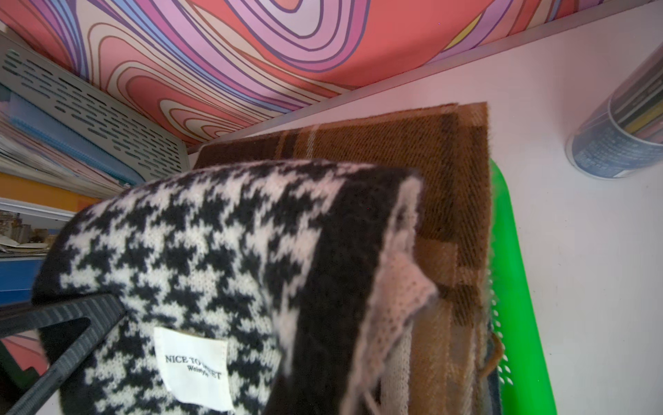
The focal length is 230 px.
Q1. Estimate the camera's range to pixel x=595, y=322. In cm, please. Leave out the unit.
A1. 22.1

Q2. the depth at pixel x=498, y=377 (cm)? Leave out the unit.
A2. 16.4

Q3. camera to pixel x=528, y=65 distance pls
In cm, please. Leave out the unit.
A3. 30.3

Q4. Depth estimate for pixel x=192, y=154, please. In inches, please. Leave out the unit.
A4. 20.1

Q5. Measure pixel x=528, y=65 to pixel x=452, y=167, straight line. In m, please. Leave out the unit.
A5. 0.289

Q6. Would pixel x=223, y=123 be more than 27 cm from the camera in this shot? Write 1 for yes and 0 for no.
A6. 1

